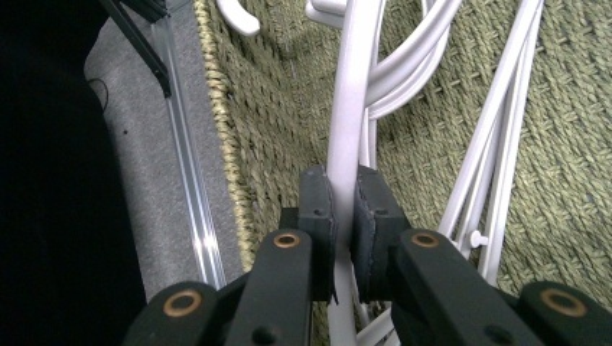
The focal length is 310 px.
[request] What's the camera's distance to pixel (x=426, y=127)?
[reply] 214 millimetres
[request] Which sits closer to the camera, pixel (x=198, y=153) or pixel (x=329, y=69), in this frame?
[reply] Pixel (x=329, y=69)
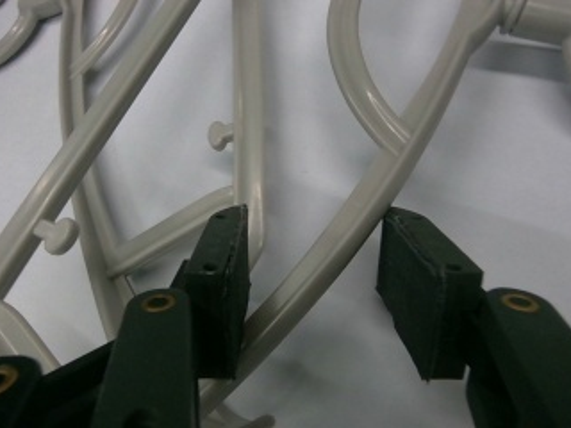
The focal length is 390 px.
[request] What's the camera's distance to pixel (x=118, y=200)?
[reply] 151 millimetres
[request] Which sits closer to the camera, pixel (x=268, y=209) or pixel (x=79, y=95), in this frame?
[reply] Pixel (x=268, y=209)
